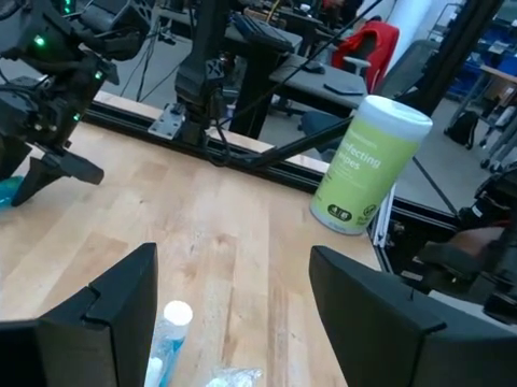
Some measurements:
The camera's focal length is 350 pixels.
the standing tube @ [171, 333] offset from fingertips along pointing direction (mm): 121
finger alignment to the standing tube @ [171, 333] (mm): 40 left, then 137 down
